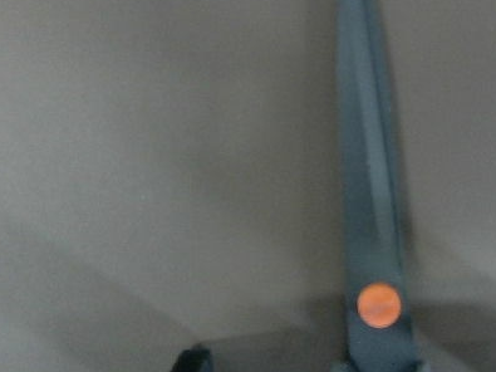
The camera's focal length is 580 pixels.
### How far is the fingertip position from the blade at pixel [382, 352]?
1.0 in

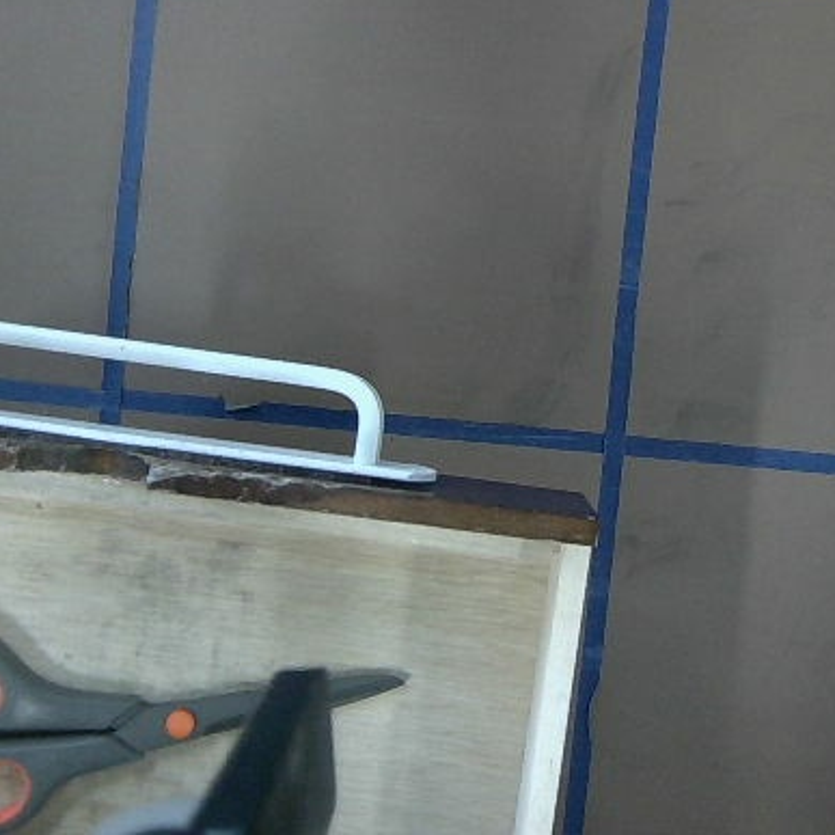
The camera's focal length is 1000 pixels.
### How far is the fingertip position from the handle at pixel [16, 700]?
11.6 in

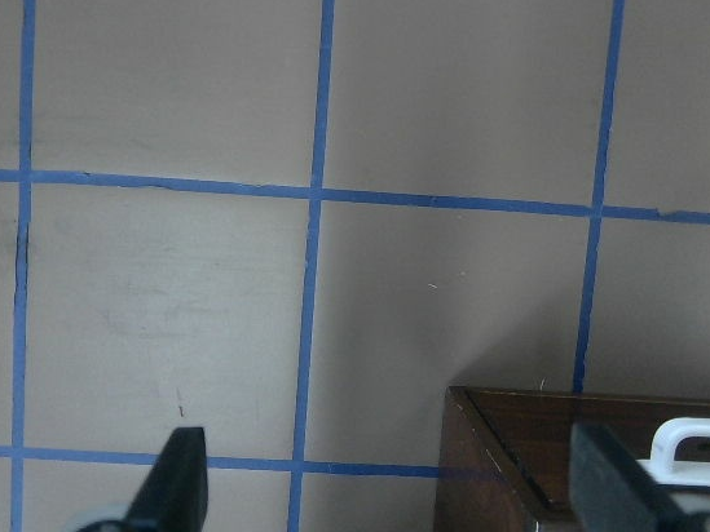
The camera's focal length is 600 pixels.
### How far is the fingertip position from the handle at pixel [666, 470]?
11.2 in

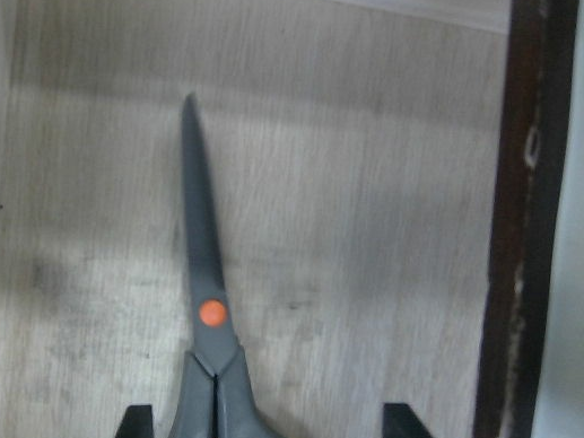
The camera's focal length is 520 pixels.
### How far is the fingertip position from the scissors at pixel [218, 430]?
1.8 in

